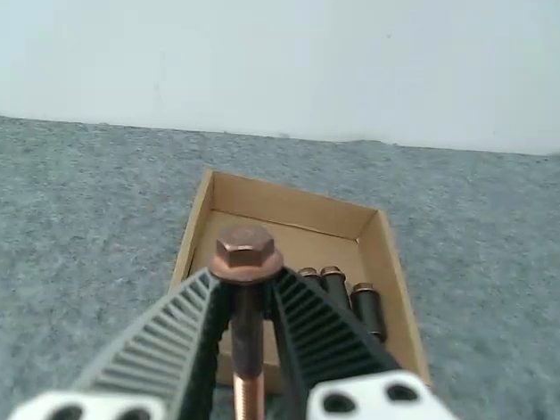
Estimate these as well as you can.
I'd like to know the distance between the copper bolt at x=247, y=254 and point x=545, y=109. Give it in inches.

24.9 in.

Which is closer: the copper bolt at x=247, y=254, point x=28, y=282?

The copper bolt at x=247, y=254.

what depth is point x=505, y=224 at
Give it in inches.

18.2 in.

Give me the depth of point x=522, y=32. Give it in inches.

19.2 in.

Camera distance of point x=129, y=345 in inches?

3.5 in.

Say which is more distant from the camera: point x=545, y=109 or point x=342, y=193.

Point x=545, y=109.

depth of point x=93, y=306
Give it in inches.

10.6 in.

